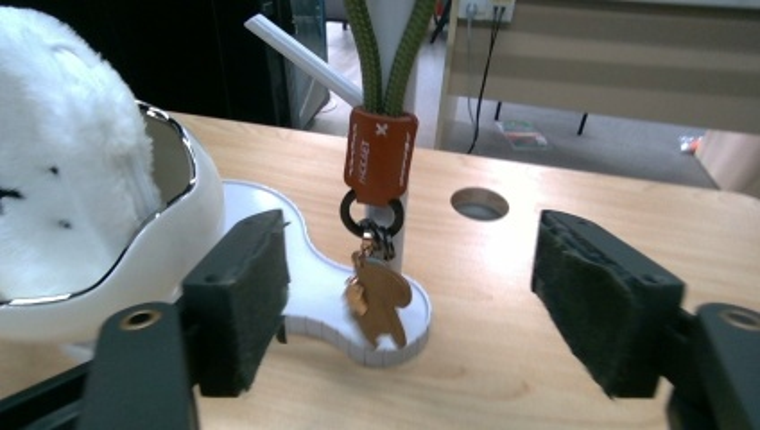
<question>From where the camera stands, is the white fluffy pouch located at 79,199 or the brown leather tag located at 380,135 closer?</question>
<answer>The brown leather tag</answer>
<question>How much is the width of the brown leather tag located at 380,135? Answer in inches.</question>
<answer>Approximately 0.9 in</answer>
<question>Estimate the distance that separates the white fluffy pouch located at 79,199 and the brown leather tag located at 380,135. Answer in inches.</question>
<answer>Approximately 5.3 in</answer>
